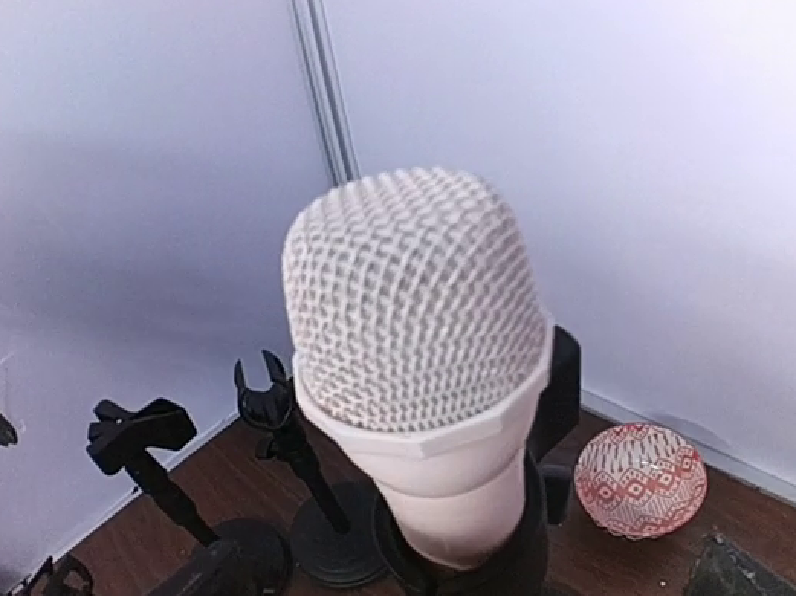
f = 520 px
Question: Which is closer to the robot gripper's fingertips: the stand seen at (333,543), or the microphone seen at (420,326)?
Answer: microphone

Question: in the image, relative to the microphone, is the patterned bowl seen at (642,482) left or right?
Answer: right

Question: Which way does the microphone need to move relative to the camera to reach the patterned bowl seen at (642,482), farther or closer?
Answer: farther

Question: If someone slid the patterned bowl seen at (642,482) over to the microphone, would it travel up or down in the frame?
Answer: up

